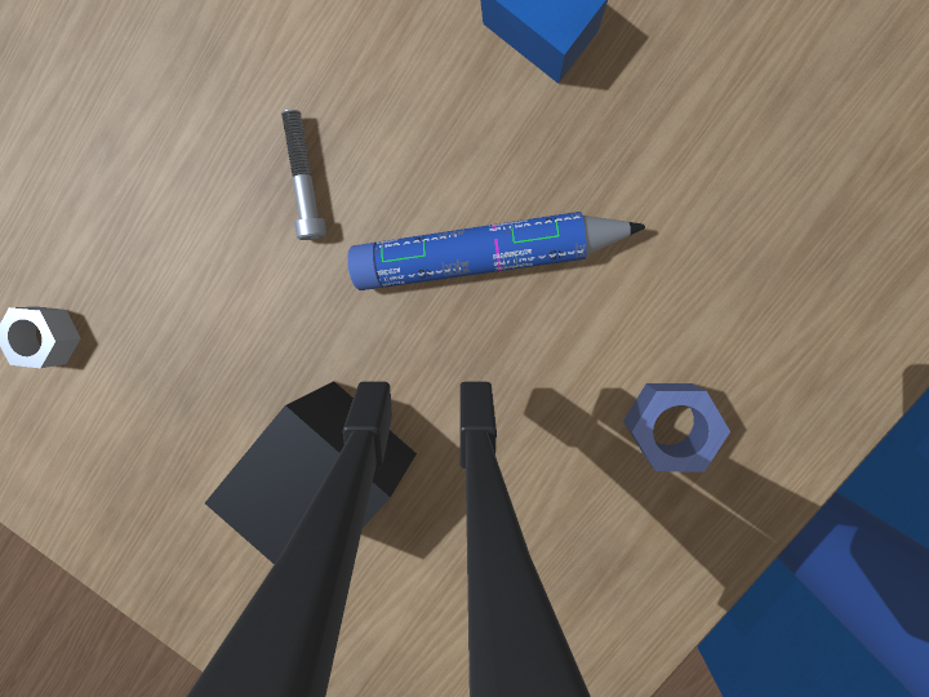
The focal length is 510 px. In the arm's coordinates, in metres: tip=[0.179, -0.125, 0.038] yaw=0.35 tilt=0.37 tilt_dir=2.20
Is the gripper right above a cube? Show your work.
Cube: at (297, 470)
Where the gripper would land: (452, 367)
Gap right in the image ≈ -0.051 m
Gap up in the image ≈ -0.031 m
Image right, in the arm's axes = (cos(yaw), sin(yaw)) = (cos(0.35), sin(0.35)) = (0.939, 0.343)
Image up, in the arm's axes = (-sin(yaw), cos(yaw)) = (-0.343, 0.939)
Move = gap right · image right + gap up · image up = -0.051 · (0.939, 0.343) + (-0.031) · (-0.343, 0.939) = (-0.037, -0.047) m
New position = tip + move = (0.179, -0.125) + (-0.037, -0.047) = (0.142, -0.172) m
Distance to move = √((-0.037)² + (-0.047)²) = 0.060 m
Lined up (within 0.02 m)? 0.060 ≥ 0.02, so no
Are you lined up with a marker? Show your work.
Marker: at (483, 249)
Where the gripper would land: (452, 367)
Gap right in the image ≈ 0.013 m
Gap up in the image ≈ 0.048 m
Image right, in the arm's axes = (cos(yaw), sin(yaw)) = (cos(0.35), sin(0.35)) = (0.939, 0.343)
Image up, in the arm's axes = (-sin(yaw), cos(yaw)) = (-0.343, 0.939)
Move = gap right · image right + gap up · image up = 0.013 · (0.939, 0.343) + 0.048 · (-0.343, 0.939) = (-0.004, 0.050) m
New position = tip + move = (0.179, -0.125) + (-0.004, 0.050) = (0.175, -0.075) m
Distance to move = √((-0.004)² + 0.050²) = 0.050 m
Lined up (within 0.02 m)? 0.050 ≥ 0.02, so no
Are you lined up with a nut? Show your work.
Nut: at (694, 443)
Where the gripper would land: (452, 367)
Gap right in the image ≈ 0.099 m
Gap up in the image ≈ -0.029 m
Image right, in the arm's axes = (cos(yaw), sin(yaw)) = (cos(0.35), sin(0.35)) = (0.939, 0.343)
Image up, in the arm's axes = (-sin(yaw), cos(yaw)) = (-0.343, 0.939)
Move = gap right · image right + gap up · image up = 0.099 · (0.939, 0.343) + (-0.029) · (-0.343, 0.939) = (0.103, 0.007) m
New position = tip + move = (0.179, -0.125) + (0.103, 0.007) = (0.282, -0.118) m
Distance to move = √(0.103² + 0.007²) = 0.103 m
Lined up (within 0.02 m)? 0.103 ≥ 0.02, so no
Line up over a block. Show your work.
Block: at (546, 29)
Where the gripper would land: (452, 367)
Gap right in the image ≈ 0.036 m
Gap up in the image ≈ 0.124 m
Image right, in the arm's axes = (cos(yaw), sin(yaw)) = (cos(0.35), sin(0.35)) = (0.939, 0.343)
Image up, in the arm's axes = (-sin(yaw), cos(yaw)) = (-0.343, 0.939)
Move = gap right · image right + gap up · image up = 0.036 · (0.939, 0.343) + 0.124 · (-0.343, 0.939) = (-0.009, 0.129) m
New position = tip + move = (0.179, -0.125) + (-0.009, 0.129) = (0.170, 0.004) m
Distance to move = √((-0.009)² + 0.129²) = 0.129 m
Already lined up (within 0.02 m)? 0.129 ≥ 0.02, so no
